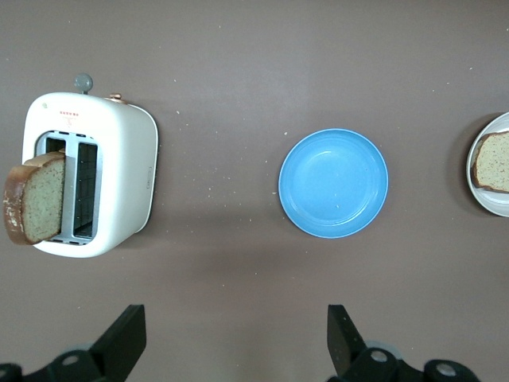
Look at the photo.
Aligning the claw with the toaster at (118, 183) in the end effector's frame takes 17.6 centimeters left and 5.5 centimeters up.
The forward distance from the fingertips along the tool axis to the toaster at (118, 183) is 25.5 centimeters.
